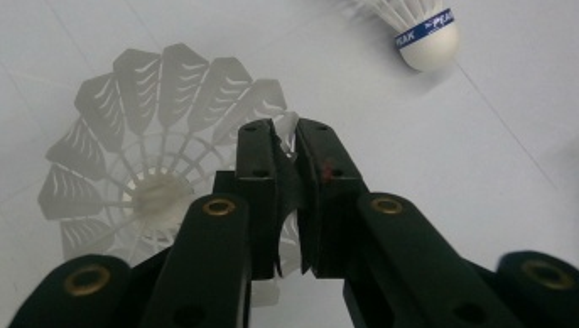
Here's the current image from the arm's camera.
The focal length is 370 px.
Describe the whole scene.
A black gripper with brass-coloured fittings at its joints reaches in from the bottom of the view over a pale, whitish surface. Behind it on the left is a shuttlecock with its slotted skirt spread out in a ring. Another shuttlecock with a white rounded base and a blue band lies near the top right, partly out of view.

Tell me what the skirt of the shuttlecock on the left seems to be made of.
It seems to be made of thin, pale plastic with cut-out slots.

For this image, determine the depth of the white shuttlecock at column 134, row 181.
12.7 centimetres

